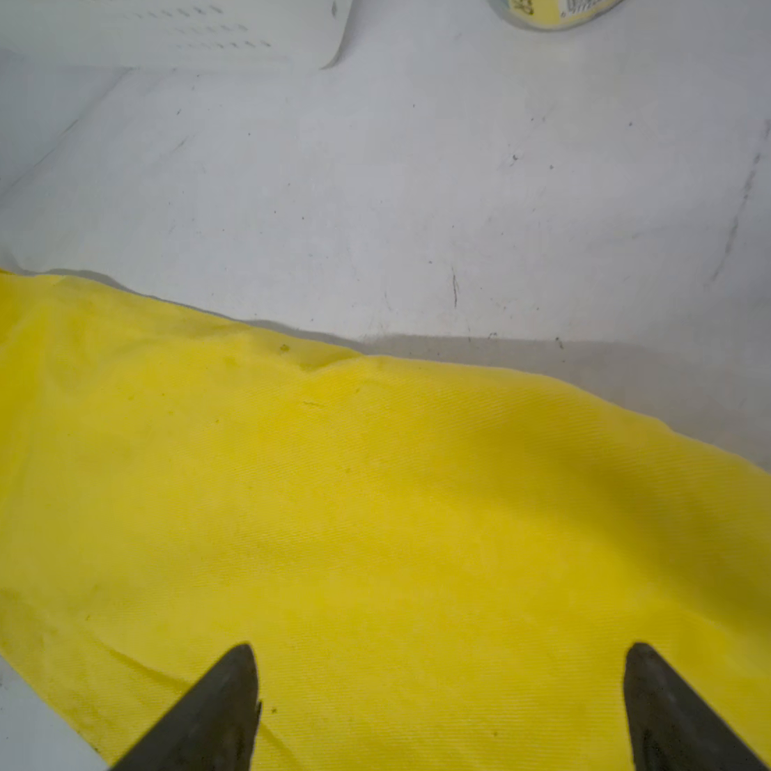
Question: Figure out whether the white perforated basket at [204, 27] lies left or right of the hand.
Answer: left

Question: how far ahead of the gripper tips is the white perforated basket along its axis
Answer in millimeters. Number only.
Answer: 211

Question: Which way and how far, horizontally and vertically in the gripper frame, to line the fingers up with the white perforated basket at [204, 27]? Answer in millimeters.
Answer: 108 to the left / 136 up

